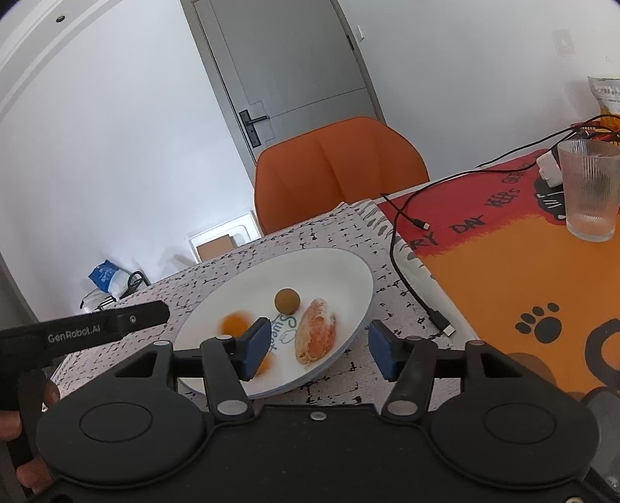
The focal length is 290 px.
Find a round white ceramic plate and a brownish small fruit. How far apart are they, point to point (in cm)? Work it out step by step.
Round white ceramic plate: pixel (334, 274), depth ~ 29.7 cm
Brownish small fruit: pixel (287, 299), depth ~ 28.8 cm
Gap in the image plane ~ 5.4 cm
Depth gap = 29.7 - 28.8 = 0.9 cm
Straight-line distance = sqrt(gap in the image plane**2 + depth gap**2) = sqrt(5.4**2 + 0.9**2) = 5.5 cm
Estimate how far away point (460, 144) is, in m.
0.954
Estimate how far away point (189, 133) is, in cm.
150.4
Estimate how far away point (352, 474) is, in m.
0.039
